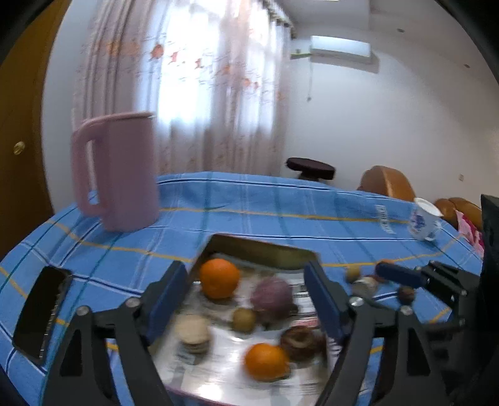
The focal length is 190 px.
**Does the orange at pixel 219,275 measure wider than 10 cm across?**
No

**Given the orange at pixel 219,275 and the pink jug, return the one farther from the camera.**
The pink jug

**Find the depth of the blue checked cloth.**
About 39.1 cm

